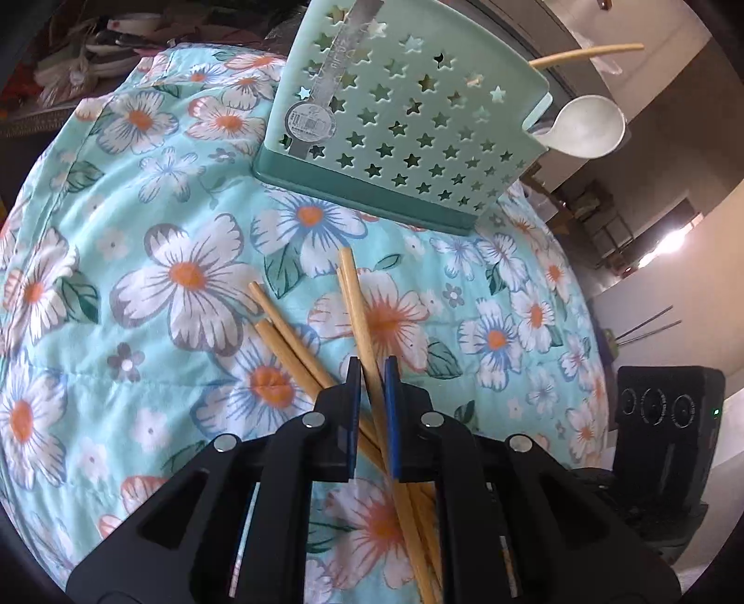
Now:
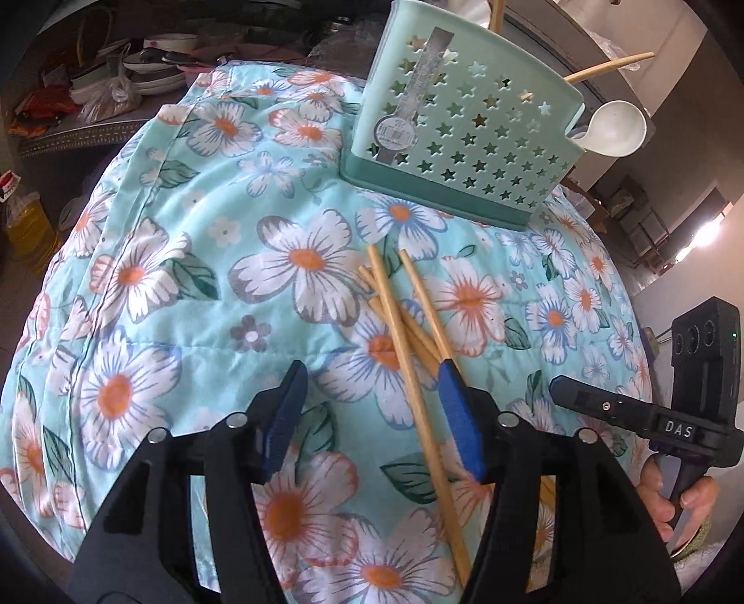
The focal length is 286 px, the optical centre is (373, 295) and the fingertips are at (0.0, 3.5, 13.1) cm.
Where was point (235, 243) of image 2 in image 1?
[120, 257]
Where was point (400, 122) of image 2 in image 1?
[314, 109]
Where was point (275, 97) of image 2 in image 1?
[203, 84]
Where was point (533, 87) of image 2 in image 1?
[484, 68]
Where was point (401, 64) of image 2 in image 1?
[317, 40]
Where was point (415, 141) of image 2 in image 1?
[332, 131]
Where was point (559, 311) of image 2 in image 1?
[501, 331]
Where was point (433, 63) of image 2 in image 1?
[354, 37]
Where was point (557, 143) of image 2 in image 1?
[511, 137]
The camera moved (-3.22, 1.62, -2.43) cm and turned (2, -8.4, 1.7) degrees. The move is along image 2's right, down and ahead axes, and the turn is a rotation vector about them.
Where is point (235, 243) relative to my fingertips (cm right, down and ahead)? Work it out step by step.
In image 1: (120, 257)
Lens distortion: too large to triangulate
Estimated depth ≈ 13.5 cm
Right of the camera ≈ -7.2 cm
Down from the camera ≈ -2.7 cm
Offset = (right, down, depth) − fingertips = (-7.2, -2.7, 13.5) − (0.0, 3.5, 13.1) = (-7.2, -6.2, 0.4) cm
Would closing now pinch that exact spot? no
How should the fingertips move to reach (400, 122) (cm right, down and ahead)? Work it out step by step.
In image 1: (314, 109)
Lens distortion: too large to triangulate
Estimated depth ≈ 15.9 cm
Right of the camera ≈ 1.7 cm
Down from the camera ≈ -11.1 cm
Offset = (right, down, depth) − fingertips = (1.7, -11.1, 15.9) − (0.0, 3.5, 13.1) = (1.7, -14.6, 2.8) cm
Would closing now pinch that exact spot? no
